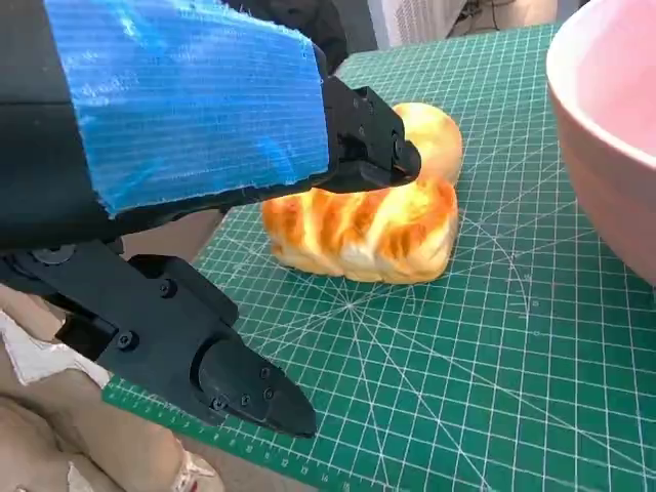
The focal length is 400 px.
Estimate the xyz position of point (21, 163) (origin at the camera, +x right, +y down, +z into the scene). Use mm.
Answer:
(-37, -10, 48)

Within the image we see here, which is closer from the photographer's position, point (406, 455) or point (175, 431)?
point (406, 455)

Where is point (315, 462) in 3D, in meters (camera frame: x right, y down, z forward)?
(-0.005, 0.089, 0.166)

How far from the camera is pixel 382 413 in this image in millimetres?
172

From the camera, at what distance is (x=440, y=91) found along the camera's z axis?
35.2 cm

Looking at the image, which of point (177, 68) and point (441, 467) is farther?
point (441, 467)

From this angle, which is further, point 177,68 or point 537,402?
point 537,402

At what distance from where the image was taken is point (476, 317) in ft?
0.627

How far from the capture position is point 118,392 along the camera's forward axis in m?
0.223

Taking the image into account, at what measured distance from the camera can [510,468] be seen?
14.4 centimetres

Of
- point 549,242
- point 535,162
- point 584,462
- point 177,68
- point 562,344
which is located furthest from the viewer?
point 535,162

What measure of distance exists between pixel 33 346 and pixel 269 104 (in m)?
0.620

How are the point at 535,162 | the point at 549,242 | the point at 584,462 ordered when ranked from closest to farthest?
the point at 584,462
the point at 549,242
the point at 535,162

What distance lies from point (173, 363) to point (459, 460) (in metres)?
0.120

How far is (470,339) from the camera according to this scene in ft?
0.604

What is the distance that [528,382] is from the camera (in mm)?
163

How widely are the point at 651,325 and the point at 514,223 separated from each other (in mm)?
81

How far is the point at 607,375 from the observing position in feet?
0.514

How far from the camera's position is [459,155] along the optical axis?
0.786 feet

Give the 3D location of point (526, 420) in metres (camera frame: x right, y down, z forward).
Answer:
(0.077, 0.067, 0.154)

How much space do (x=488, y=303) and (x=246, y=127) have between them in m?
0.163

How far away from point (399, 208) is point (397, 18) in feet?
4.979

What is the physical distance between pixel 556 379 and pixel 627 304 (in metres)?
0.050
